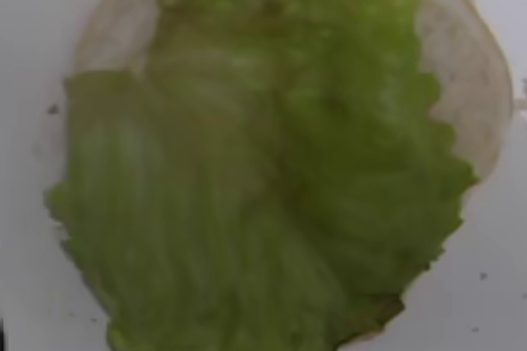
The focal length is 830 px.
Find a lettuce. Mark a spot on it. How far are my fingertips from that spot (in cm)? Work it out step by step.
Where the fingertips would meet: at (290, 304), depth ≈ 11.9 cm
Lettuce: at (255, 201), depth ≈ 15.8 cm
Ahead = object depth − fingertip depth = 15.8 − 11.9 = 3.9 cm
Right of the fingertips ≈ -0.7 cm
Down from the fingertips ≈ -0.9 cm
Distance = √(ahead² + right² + down²) = √(3.9² + (-0.7)² + (-0.9)²) = 4.1 cm
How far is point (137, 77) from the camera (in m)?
0.158
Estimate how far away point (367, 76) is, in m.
0.148
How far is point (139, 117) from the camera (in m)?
0.157
